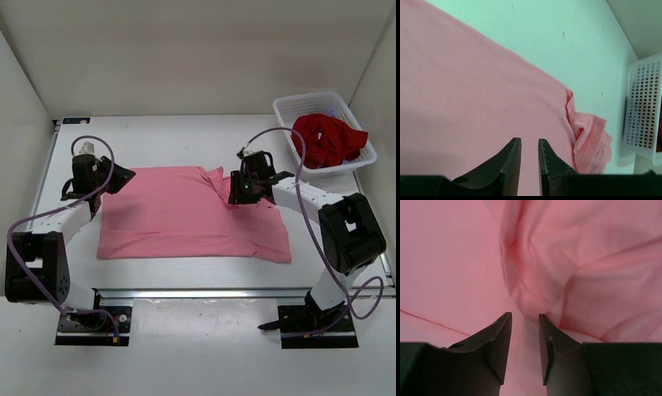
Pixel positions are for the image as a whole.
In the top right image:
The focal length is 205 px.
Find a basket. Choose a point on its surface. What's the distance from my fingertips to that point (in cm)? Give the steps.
Where the fingertips would meet: pixel (529, 143), depth ≈ 14.9 cm
Basket: pixel (645, 106), depth ≈ 59.2 cm
Forward = object depth - fingertip depth = 59.2 - 14.9 = 44.3 cm
Right of the fingertips ≈ 32.2 cm
Down from the fingertips ≈ -5.8 cm
Total distance = sqrt(forward^2 + right^2 + down^2) = sqrt(44.3^2 + 32.2^2 + (-5.8)^2) = 55.1 cm
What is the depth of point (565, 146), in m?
0.41
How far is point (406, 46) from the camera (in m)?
0.19
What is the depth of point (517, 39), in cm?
29.2
